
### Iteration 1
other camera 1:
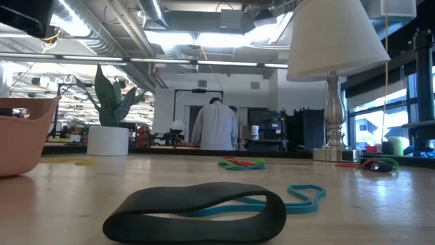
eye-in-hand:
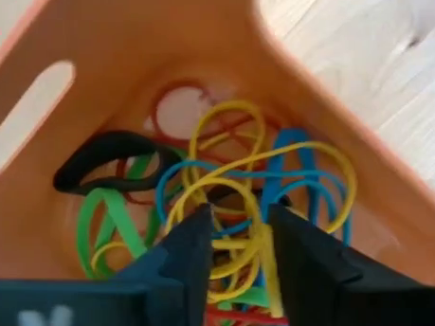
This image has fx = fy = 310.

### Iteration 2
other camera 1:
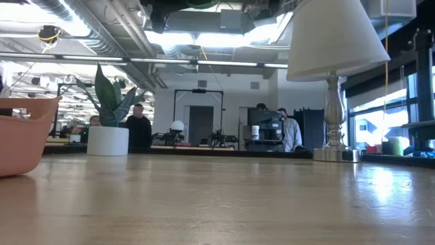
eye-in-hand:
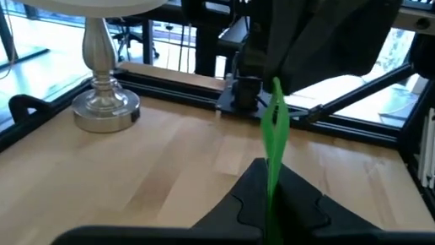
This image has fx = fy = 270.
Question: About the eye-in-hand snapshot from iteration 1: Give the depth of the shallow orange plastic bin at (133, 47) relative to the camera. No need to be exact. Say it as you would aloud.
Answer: Ten centimetres.

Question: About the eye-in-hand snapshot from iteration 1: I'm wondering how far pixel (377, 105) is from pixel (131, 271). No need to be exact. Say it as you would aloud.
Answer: Thirteen centimetres.

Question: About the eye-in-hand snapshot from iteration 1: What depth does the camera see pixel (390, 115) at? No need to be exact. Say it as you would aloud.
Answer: Fifteen centimetres.

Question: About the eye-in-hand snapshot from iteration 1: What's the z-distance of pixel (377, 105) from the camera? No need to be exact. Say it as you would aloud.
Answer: Fourteen centimetres.

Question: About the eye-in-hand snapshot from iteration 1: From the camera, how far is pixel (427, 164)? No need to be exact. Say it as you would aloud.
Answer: Fifteen centimetres.

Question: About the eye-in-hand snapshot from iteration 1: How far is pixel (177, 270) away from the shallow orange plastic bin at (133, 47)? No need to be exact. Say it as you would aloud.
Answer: Eight centimetres.

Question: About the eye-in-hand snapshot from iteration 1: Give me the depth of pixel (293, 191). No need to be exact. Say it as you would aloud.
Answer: Fourteen centimetres.

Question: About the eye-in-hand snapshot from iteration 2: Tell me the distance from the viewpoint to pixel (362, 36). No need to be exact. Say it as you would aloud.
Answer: Thirteen centimetres.

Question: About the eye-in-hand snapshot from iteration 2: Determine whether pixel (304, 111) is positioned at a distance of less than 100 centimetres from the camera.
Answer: Yep.

